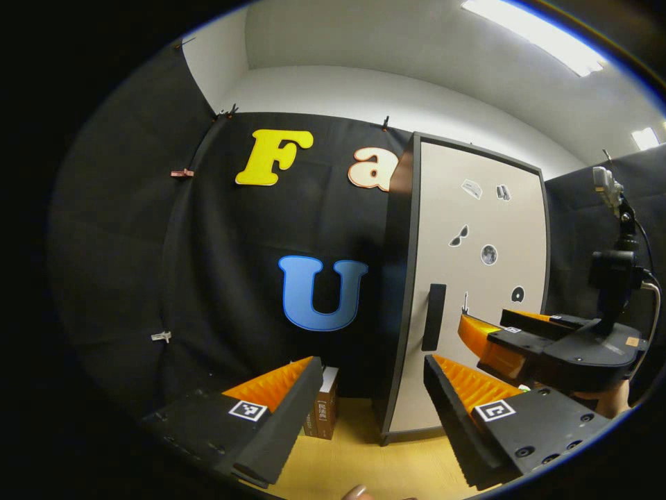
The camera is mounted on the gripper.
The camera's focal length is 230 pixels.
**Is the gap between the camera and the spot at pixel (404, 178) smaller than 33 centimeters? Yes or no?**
No

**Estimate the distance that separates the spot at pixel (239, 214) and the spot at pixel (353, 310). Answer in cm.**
59.2 centimeters

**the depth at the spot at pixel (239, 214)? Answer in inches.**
31.7 inches

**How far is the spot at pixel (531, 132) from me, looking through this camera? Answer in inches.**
40.7 inches

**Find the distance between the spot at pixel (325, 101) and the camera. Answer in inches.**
37.5 inches

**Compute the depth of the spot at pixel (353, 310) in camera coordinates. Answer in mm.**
774 millimeters

